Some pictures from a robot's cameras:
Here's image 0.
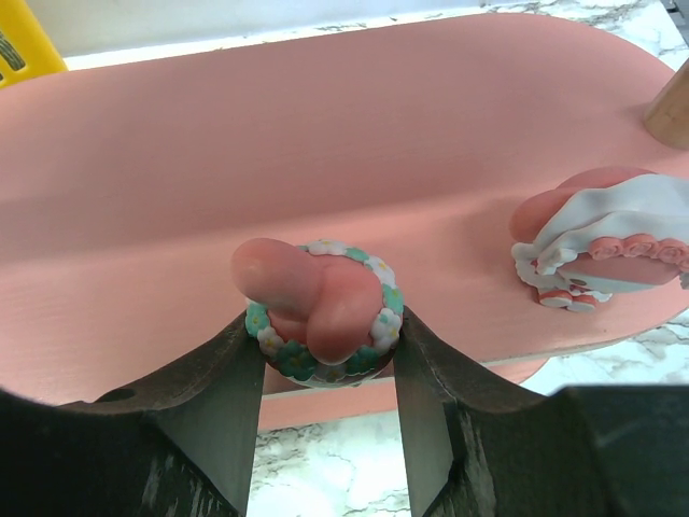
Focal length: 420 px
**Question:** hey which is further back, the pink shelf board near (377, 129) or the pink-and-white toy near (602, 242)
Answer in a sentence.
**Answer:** The pink shelf board is farther.

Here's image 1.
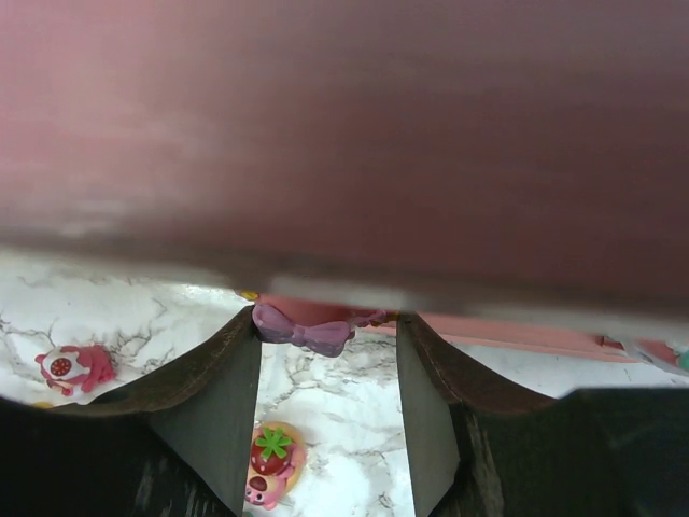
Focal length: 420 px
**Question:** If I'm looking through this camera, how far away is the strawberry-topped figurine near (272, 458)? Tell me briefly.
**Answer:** 0.309 metres from the camera.

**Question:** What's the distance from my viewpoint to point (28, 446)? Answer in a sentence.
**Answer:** That's 0.041 metres.

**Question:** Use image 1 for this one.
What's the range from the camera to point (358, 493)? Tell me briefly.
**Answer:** Looks like 0.352 metres.

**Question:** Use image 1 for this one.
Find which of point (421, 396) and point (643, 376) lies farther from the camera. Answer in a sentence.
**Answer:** Point (643, 376) is deeper.

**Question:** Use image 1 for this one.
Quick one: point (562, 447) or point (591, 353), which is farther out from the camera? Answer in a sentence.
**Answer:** The farther one is point (591, 353).

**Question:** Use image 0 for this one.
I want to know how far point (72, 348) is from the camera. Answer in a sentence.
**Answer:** It's about 0.161 metres away.

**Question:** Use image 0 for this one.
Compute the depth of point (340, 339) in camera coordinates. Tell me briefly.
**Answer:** Depth: 0.105 metres.

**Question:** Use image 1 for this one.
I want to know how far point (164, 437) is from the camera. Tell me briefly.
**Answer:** Depth: 0.063 metres.

